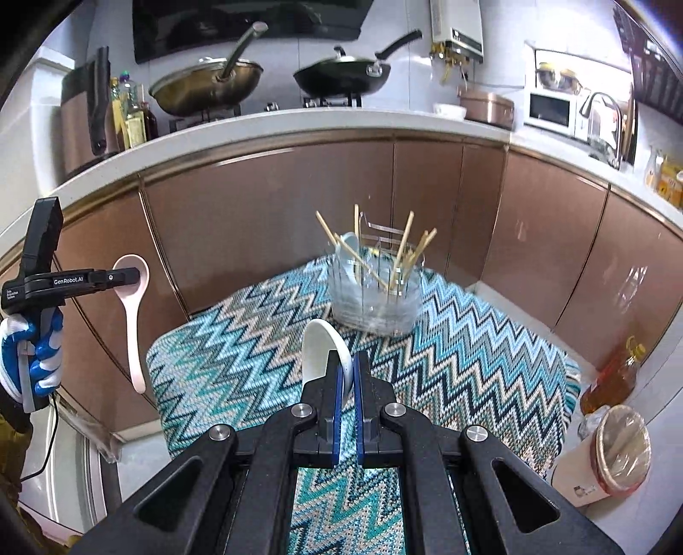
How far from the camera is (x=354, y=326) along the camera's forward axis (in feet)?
1.412

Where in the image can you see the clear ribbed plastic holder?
(376, 299)

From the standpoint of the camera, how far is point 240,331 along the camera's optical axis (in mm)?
433

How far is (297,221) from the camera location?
1.835 ft

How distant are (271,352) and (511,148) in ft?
3.557

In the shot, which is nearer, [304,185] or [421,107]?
[304,185]

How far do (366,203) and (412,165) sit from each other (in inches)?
6.77

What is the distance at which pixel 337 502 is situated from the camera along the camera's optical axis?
21.6 centimetres

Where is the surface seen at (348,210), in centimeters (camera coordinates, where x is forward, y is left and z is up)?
(61.2, -0.2, 19.2)

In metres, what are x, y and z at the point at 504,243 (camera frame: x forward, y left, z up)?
(0.992, -0.688, 0.209)

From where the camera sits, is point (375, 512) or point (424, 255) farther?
point (424, 255)

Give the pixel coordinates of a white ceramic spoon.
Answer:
(320, 349)

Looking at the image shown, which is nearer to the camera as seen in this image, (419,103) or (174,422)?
(174,422)

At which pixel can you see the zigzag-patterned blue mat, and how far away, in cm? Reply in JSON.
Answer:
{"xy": [469, 341], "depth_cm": 40.4}

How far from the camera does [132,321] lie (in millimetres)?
213

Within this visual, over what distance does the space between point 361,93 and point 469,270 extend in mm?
850

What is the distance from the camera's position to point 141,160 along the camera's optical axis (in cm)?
31.2

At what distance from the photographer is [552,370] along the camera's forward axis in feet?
1.077

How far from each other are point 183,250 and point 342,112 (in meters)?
0.432

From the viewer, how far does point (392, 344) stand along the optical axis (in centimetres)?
40.9
